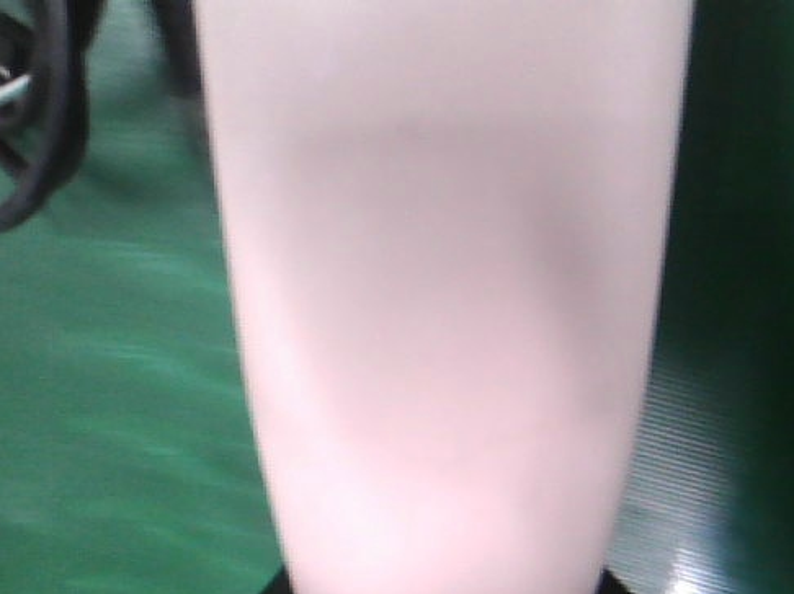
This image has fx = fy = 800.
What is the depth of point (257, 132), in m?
0.074
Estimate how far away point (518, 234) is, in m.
0.074
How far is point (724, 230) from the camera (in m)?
0.122
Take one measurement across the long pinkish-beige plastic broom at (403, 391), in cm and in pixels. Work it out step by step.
Physical size ≈ 4.2 cm
Opposite edges: (249, 391), (644, 391)
Size in pixels = 644 - 249 = 395 px
